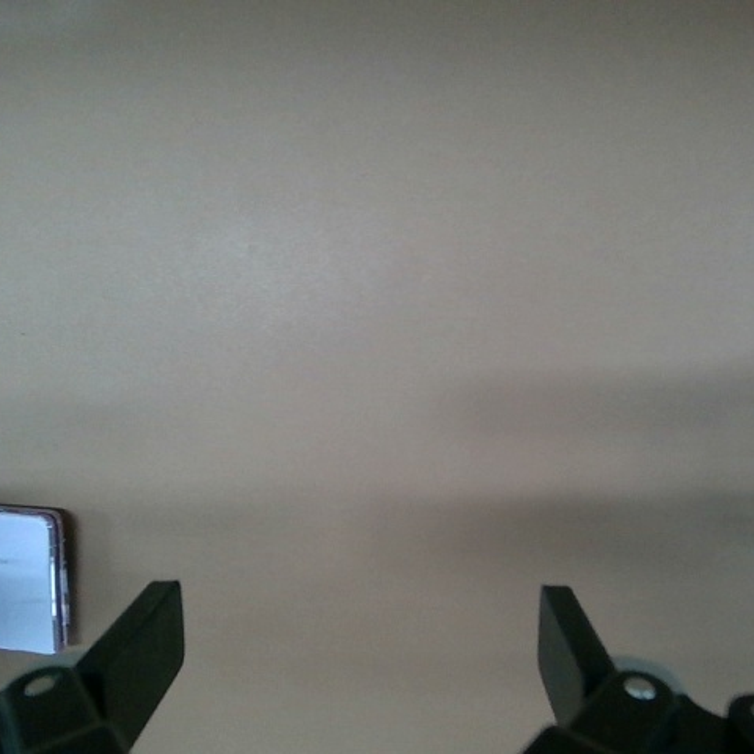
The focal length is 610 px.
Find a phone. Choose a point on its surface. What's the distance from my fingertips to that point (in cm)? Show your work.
Where the fingertips would meet: at (367, 600), depth ≈ 16.4 cm
Phone: at (0, 550), depth ≈ 35.7 cm
Forward = object depth − fingertip depth = 35.7 − 16.4 = 19.3 cm
Right of the fingertips ≈ -23.0 cm
Down from the fingertips ≈ 4.2 cm
Straight-line distance = √(forward² + right² + down²) = √(19.3² + (-23.0)² + 4.2²) = 30.3 cm
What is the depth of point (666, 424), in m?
0.323
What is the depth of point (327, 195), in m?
0.331
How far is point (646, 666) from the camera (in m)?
0.337
